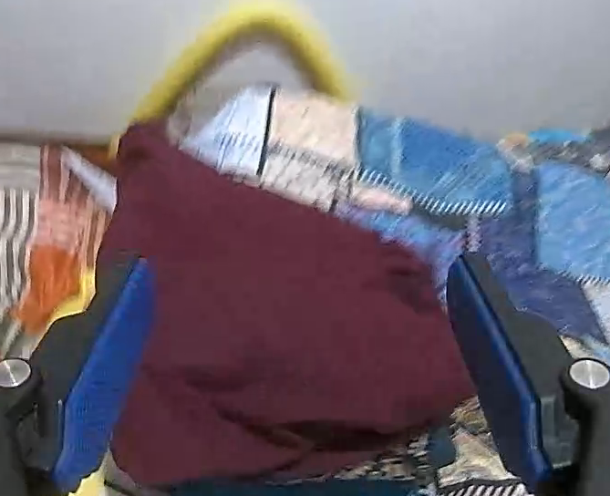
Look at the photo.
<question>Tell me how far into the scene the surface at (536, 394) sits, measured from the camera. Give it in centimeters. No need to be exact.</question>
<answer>9 centimeters</answer>
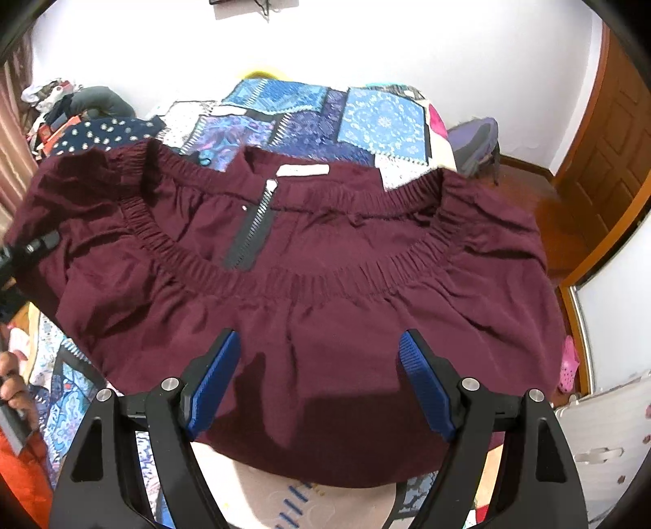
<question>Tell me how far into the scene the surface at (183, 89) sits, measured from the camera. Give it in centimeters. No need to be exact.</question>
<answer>99 centimeters</answer>
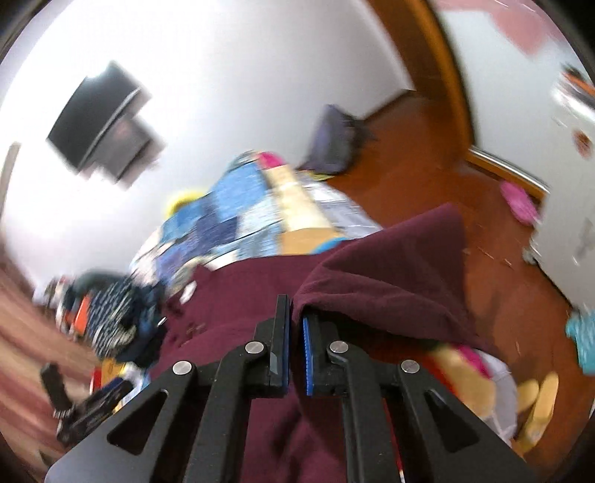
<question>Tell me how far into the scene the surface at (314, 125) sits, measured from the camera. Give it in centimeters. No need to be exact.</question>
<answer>151 centimeters</answer>
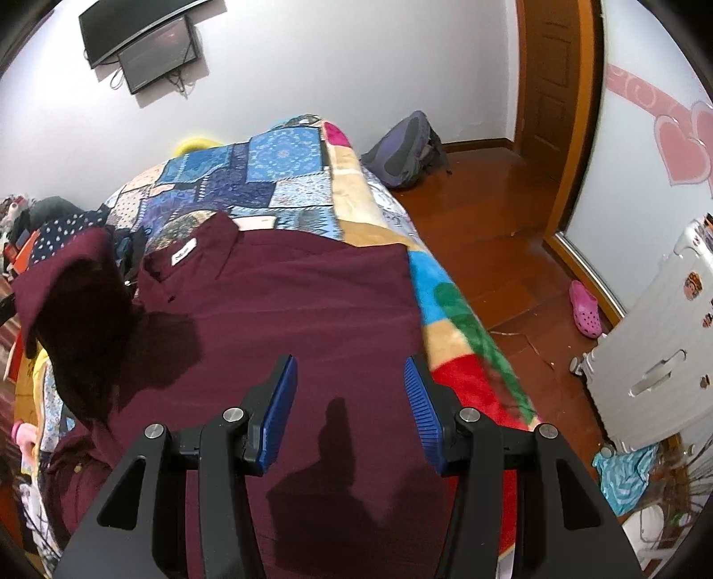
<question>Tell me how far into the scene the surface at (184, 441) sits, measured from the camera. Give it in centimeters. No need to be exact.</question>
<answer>7 centimeters</answer>
